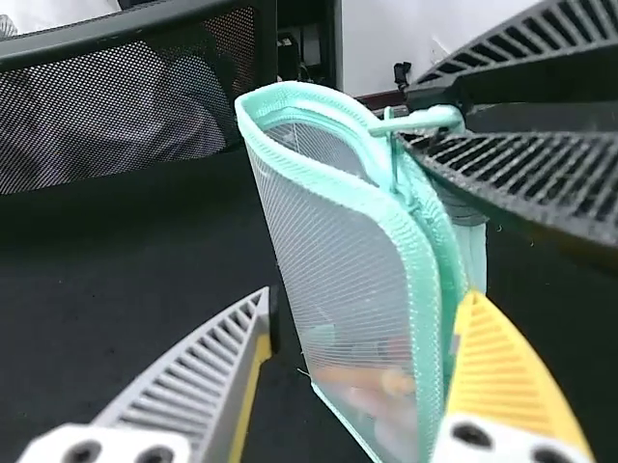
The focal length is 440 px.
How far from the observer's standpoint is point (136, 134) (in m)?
0.554

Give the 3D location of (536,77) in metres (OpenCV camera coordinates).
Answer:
(0.056, -0.035, 0.104)

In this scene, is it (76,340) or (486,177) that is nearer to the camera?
(486,177)

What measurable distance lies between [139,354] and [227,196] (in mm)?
173

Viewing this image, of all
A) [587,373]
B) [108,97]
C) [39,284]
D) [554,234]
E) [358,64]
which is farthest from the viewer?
[358,64]

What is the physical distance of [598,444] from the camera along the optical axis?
265 mm

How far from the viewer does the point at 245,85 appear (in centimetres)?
59.0

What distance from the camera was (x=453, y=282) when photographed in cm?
12.5

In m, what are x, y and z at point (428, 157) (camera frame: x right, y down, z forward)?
(0.034, -0.018, 0.117)

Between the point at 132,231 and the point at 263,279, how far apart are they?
0.140 metres

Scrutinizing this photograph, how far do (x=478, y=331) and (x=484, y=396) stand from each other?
0.021 m

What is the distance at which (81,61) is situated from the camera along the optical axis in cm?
47.1

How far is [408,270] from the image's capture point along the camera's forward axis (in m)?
0.125

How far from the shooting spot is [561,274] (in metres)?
0.352

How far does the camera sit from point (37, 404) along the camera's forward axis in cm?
30.4

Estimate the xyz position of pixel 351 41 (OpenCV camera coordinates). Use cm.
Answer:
(21.5, -74.6, 177.6)

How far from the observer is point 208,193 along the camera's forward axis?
1.443 feet

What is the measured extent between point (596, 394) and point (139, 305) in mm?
333

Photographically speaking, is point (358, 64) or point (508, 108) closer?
point (508, 108)

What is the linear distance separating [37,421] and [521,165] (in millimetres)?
334

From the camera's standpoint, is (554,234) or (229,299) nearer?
(554,234)

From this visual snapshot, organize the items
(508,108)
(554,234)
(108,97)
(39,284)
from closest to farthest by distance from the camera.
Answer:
(554,234)
(508,108)
(39,284)
(108,97)

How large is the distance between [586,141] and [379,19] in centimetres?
181.7
